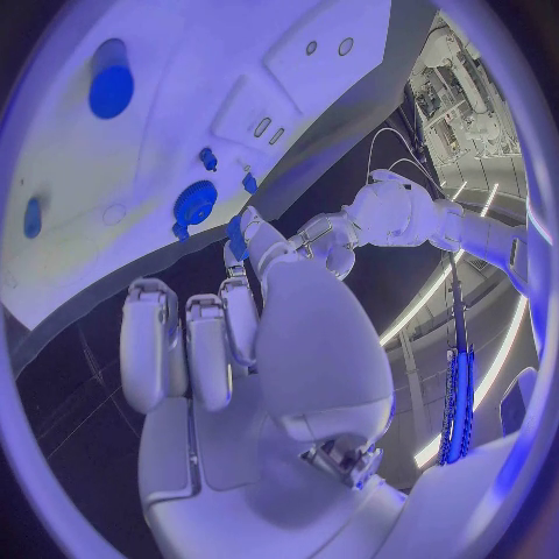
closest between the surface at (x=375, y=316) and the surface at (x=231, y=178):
surface at (x=231, y=178)
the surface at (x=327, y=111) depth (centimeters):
19
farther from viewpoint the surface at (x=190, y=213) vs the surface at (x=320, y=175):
surface at (x=320, y=175)
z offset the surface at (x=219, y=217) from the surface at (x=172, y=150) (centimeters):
19
